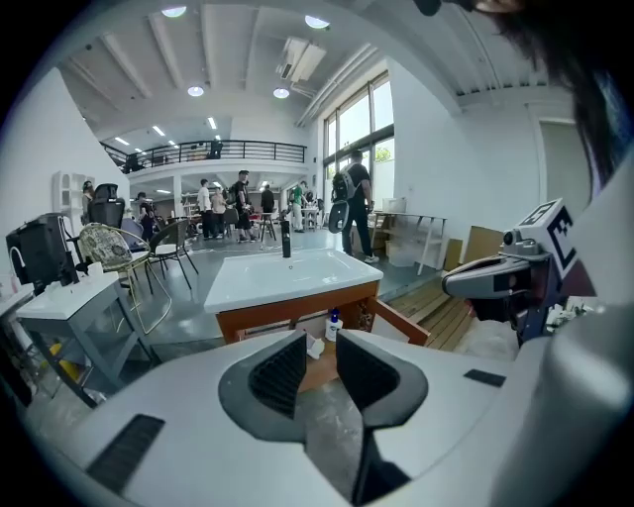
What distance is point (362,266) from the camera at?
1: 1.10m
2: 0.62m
2: 0.62m
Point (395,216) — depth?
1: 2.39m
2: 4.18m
1: 2.39m
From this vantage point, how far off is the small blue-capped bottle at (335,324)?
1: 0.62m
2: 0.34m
1: 0.62m
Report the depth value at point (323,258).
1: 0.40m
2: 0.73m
2: 0.73m
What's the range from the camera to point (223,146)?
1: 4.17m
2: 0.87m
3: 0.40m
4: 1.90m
1: 4.17m
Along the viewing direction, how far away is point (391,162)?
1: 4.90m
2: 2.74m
2: 2.74m
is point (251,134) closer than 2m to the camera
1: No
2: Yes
1: No
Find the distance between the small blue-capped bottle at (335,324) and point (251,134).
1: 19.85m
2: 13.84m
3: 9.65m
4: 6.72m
4: 6.72m
